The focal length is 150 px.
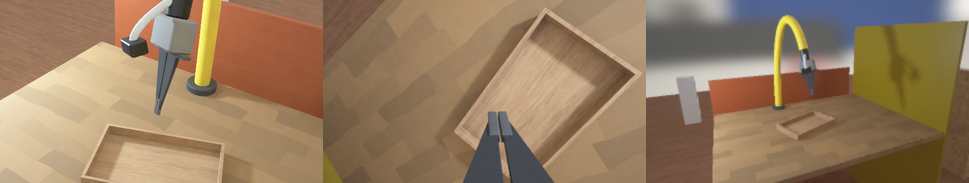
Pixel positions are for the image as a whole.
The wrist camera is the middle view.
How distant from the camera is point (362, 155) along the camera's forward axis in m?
0.440

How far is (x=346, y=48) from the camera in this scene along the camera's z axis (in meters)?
0.402

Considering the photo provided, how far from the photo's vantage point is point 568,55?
0.282 meters

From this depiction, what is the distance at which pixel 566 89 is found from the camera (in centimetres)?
29.0

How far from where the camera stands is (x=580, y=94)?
0.286 metres

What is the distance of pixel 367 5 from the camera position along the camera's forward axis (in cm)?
131.4

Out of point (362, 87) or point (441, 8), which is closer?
point (441, 8)

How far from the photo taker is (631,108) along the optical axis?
0.273 m

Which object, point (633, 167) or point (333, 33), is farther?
point (333, 33)

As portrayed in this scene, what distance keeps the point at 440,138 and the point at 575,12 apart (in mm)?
381

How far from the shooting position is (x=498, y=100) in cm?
32.4

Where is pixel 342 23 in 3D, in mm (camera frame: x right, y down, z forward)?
(-1292, -612, 1401)

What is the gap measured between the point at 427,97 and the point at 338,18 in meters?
1.710

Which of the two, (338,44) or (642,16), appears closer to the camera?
(642,16)

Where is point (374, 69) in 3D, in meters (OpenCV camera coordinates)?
(-0.280, -0.054, 0.391)

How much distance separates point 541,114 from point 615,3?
22.6cm

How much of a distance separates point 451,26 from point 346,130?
42.2 cm

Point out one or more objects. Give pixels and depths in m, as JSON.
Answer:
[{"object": "tray", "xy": [550, 88], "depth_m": 0.297}]
